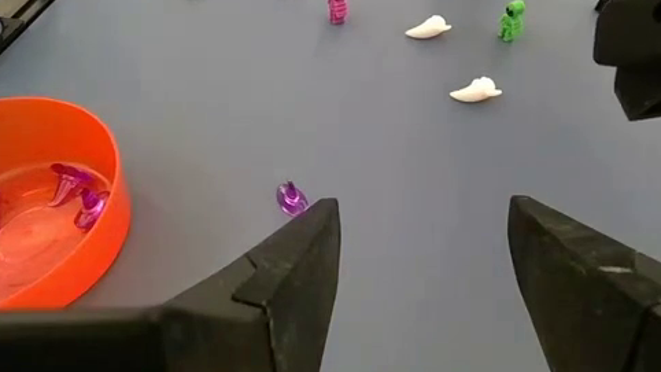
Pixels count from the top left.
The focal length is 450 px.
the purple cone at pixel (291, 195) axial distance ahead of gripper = 0.138 m
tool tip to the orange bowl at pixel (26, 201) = 0.246 m
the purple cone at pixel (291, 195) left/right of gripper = Left
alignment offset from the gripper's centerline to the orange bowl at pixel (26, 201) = Left: 0.206 m and down: 0.056 m
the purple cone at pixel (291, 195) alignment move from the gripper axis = Left: 0.063 m and down: 0.060 m
